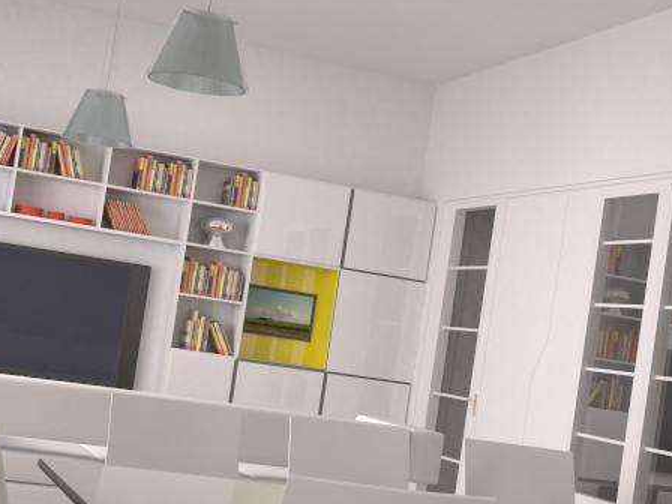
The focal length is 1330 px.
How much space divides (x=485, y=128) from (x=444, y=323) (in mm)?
1541

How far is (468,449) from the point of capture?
5033 mm

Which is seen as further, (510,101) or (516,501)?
(510,101)

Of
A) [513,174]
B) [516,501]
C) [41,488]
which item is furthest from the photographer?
[513,174]

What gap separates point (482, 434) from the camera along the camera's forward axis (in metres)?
9.44

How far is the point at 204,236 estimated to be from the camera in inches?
412

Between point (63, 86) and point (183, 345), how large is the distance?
2.20m

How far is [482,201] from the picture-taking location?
10.1 meters

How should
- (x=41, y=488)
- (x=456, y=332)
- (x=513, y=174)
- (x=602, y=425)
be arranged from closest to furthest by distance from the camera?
(x=41, y=488)
(x=602, y=425)
(x=513, y=174)
(x=456, y=332)

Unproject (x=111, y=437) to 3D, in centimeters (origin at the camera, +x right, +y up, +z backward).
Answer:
(-77, -64, -453)

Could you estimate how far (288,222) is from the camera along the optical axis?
1039 centimetres

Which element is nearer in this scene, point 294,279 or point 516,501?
point 516,501

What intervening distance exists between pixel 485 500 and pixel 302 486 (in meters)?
0.41

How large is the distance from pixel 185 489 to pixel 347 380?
674 centimetres

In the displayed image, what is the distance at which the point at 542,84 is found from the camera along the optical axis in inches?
373

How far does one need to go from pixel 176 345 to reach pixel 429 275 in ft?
6.94

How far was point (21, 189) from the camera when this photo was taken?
32.8 feet

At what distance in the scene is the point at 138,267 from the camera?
1020cm

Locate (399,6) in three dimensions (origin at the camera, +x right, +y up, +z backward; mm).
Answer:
(421, 1626, -8913)

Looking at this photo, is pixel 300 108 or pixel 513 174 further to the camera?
pixel 300 108

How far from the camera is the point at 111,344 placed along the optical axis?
33.2 ft

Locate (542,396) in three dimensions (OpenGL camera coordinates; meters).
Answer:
(1.35, -0.95, -8.74)

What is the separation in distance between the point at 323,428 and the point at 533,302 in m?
4.43
